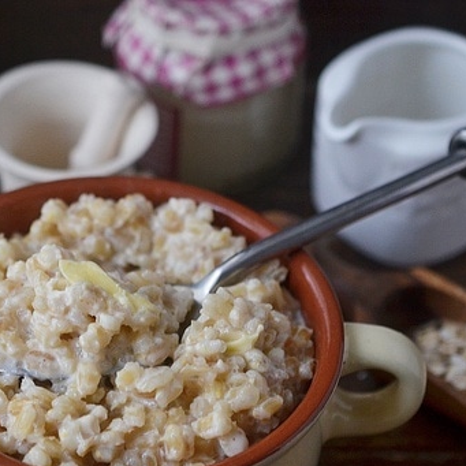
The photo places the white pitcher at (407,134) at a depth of 569 mm.
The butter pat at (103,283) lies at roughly 454 mm from the camera.
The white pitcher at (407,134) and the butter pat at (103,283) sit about 163 mm from each other.
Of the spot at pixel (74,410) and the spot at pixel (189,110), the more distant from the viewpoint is the spot at pixel (189,110).
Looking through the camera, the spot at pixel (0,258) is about 475 mm away.
